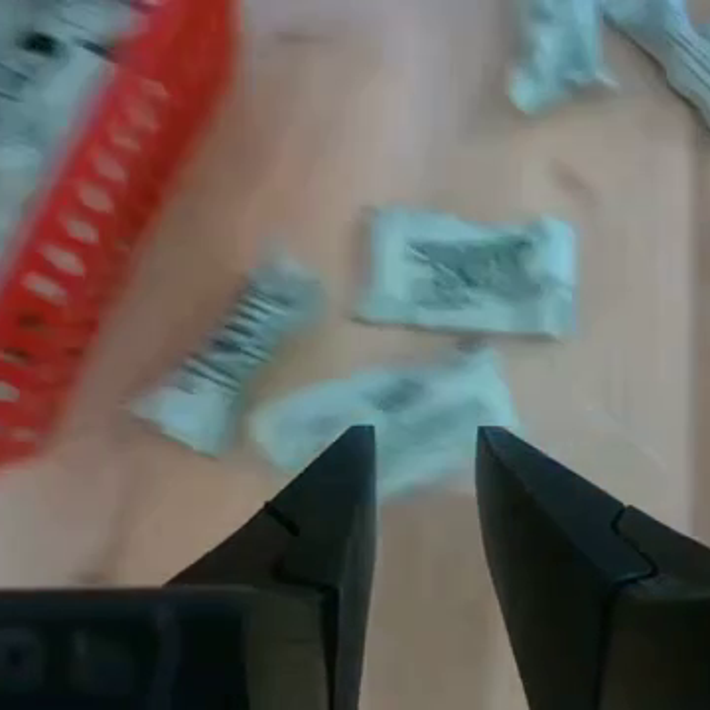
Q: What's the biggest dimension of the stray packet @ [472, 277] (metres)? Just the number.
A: 0.051
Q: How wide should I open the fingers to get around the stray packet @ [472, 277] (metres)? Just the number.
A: 0.028
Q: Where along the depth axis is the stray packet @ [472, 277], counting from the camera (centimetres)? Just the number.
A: 16.2
